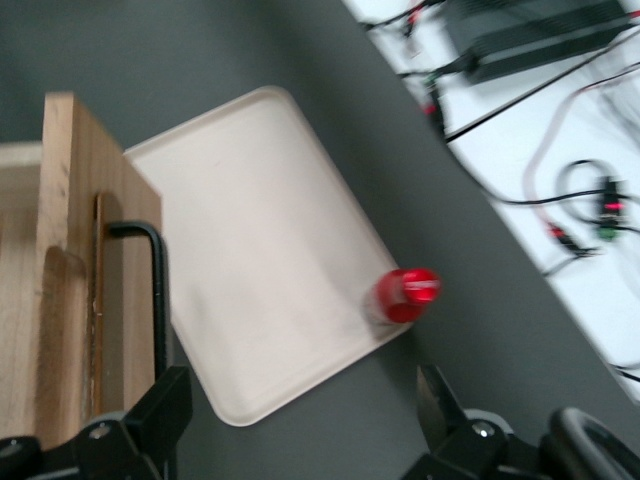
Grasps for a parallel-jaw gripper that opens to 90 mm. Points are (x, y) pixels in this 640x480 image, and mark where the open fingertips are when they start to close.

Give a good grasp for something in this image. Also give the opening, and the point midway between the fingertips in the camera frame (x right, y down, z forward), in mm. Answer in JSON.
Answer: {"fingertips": [[369, 282], [451, 301]], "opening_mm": 72, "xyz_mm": [74, 45, 332]}

